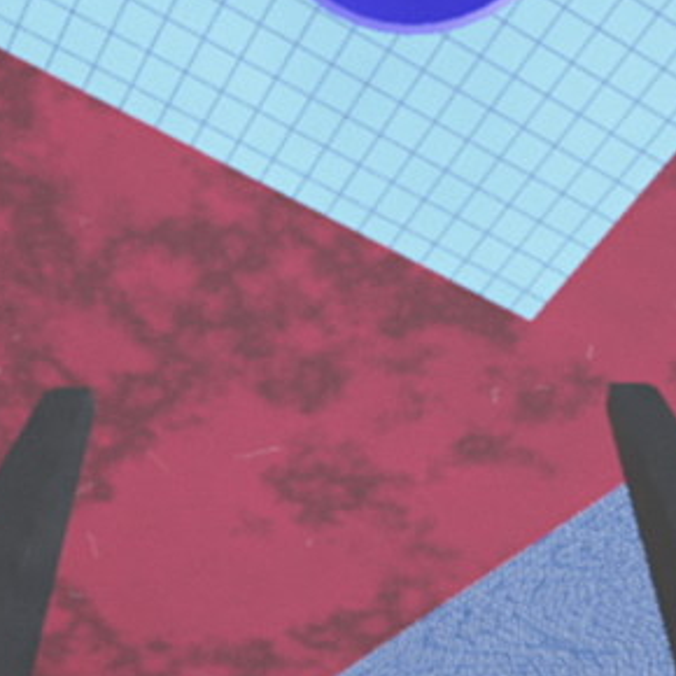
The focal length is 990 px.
<question>Of the point at 590,649 and the point at 115,17, which one is farther from the camera? Tell me briefly.</question>
<answer>The point at 590,649 is deeper.</answer>
<question>Tell me the distance from the viewpoint to the point at 609,593. Tell me briefly.</question>
<answer>It's about 1.70 m away.</answer>
<question>Distance between the point at 115,17 and the point at 590,649 please
Tell me briefly.</question>
<answer>Best guess: 1.66 m.</answer>
<question>Tell me the distance between the point at 609,593 and the point at 318,217. Tell me briefly.</question>
<answer>roughly 1.45 m</answer>
<question>How far is the point at 411,637 away from the point at 637,665? Tell me briefly.</question>
<answer>The distance is about 0.41 m.</answer>
